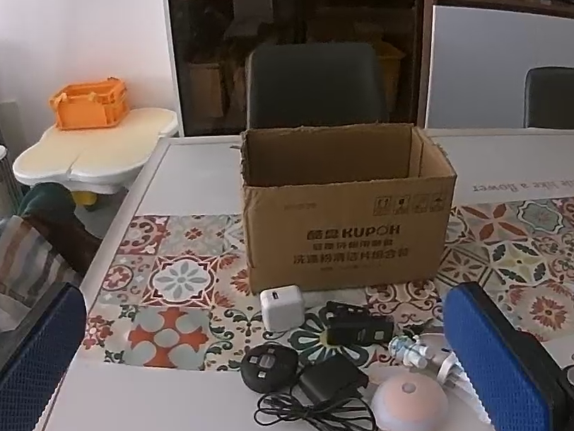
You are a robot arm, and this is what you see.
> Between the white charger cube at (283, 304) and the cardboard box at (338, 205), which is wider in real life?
cardboard box
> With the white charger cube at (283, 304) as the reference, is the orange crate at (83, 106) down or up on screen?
up
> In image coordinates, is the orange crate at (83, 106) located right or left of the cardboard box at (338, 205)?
left
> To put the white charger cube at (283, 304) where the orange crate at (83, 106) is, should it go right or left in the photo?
left
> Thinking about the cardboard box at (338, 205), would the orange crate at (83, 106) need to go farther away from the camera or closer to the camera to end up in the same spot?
closer
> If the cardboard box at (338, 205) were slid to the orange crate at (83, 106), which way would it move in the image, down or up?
up
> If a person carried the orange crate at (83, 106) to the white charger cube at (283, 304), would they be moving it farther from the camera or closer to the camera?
closer
